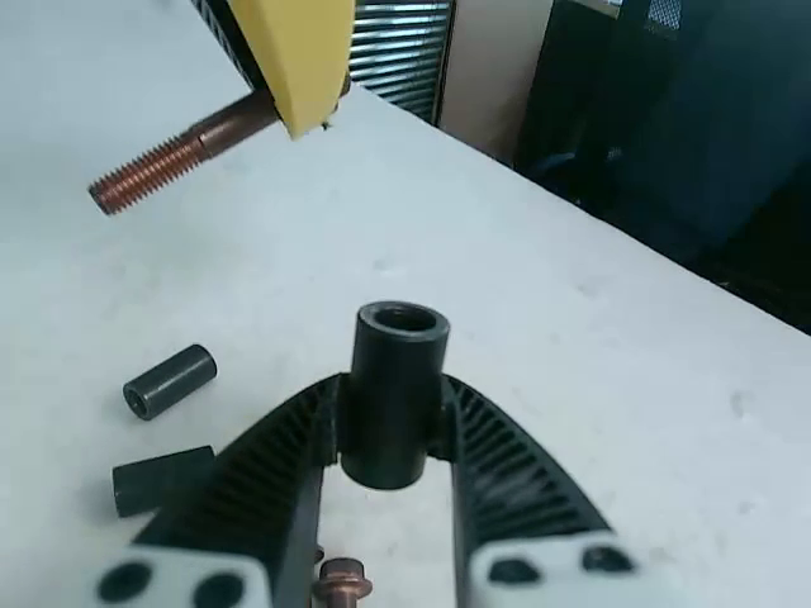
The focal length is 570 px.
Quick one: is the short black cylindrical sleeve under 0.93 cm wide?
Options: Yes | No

No

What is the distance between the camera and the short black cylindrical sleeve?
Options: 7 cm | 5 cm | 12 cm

12 cm

